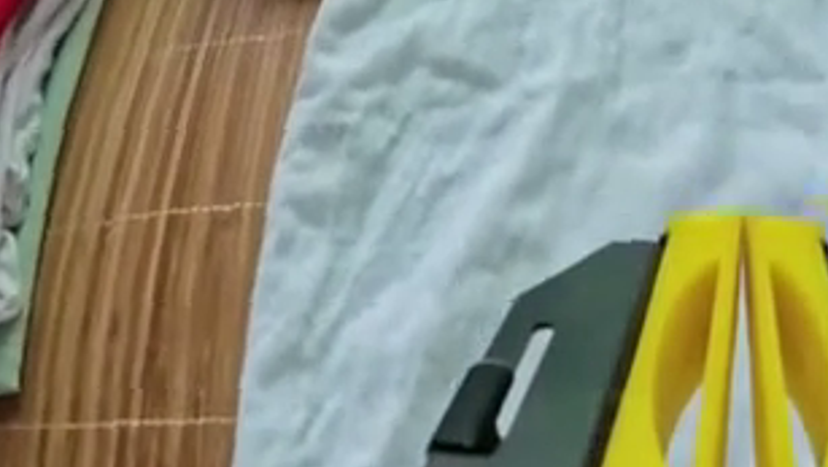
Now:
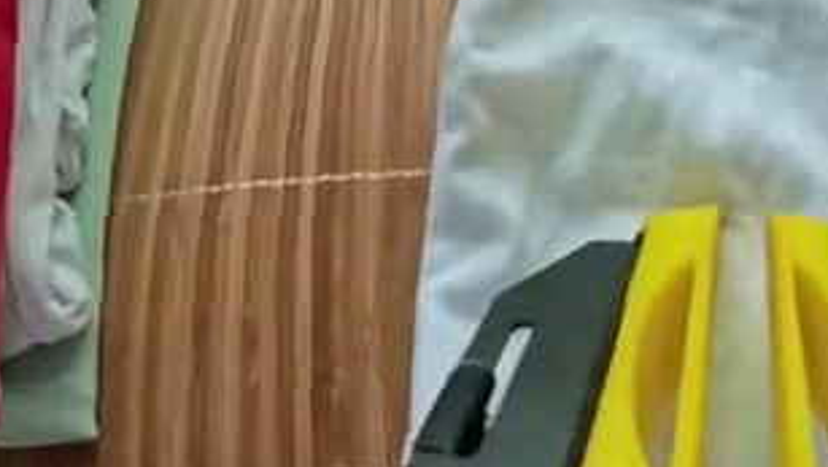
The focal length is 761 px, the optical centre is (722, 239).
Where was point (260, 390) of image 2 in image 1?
[116, 360]
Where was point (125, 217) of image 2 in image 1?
[52, 241]
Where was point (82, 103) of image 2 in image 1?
[24, 164]
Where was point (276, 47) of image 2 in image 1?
[159, 115]
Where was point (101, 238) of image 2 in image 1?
[35, 256]
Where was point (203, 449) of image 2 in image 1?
[79, 400]
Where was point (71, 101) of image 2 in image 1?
[16, 163]
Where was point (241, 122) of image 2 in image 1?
[130, 172]
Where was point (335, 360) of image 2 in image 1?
[164, 340]
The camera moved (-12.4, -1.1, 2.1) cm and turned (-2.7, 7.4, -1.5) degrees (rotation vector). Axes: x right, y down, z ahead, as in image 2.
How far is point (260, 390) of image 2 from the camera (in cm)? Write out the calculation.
Same point in image 1: (116, 360)
Lens distortion: too large to triangulate
Depth ≈ 16.5 cm
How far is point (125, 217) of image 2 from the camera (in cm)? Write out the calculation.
Same point in image 1: (52, 241)
Lens distortion: too large to triangulate
Depth ≈ 17.1 cm
